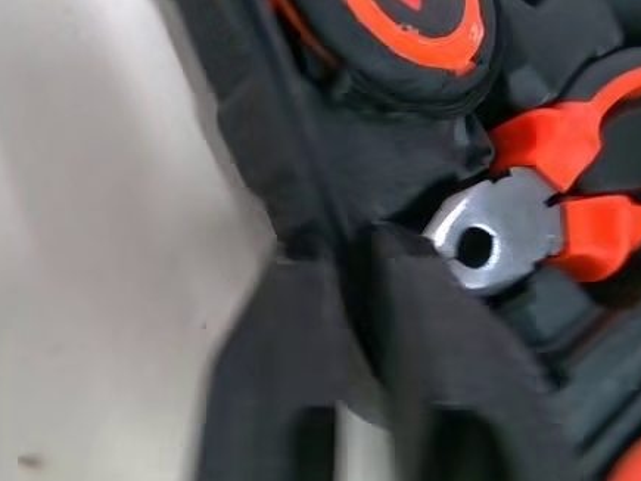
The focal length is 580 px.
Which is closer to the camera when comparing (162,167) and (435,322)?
(435,322)

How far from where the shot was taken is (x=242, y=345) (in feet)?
0.228

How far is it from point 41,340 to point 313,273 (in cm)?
5.0

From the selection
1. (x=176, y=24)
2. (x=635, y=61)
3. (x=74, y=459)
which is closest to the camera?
(x=74, y=459)

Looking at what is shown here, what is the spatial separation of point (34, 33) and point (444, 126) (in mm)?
82

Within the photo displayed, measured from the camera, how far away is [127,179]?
10.9 cm

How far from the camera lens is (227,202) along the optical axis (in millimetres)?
119

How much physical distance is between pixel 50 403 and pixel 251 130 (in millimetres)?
57

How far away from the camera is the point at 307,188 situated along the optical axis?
96 millimetres

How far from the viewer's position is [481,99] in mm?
120

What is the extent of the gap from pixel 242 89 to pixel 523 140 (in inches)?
2.51

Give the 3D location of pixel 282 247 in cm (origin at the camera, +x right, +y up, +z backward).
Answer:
(-0.6, -0.1, -9.3)

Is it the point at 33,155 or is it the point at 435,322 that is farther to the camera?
the point at 33,155

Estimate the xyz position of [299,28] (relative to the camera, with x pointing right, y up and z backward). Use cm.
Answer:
(-0.4, 3.7, -9.9)

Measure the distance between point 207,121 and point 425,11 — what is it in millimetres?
49

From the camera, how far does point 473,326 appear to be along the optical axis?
0.238ft

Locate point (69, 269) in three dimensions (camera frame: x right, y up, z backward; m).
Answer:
(-0.044, -0.005, -0.100)

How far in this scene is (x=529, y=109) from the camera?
13.2 centimetres

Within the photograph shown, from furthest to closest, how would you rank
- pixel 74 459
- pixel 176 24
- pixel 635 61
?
pixel 635 61
pixel 176 24
pixel 74 459

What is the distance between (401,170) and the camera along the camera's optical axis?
0.110 metres

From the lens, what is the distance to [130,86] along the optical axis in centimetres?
11.3

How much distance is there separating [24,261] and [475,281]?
8.1 centimetres
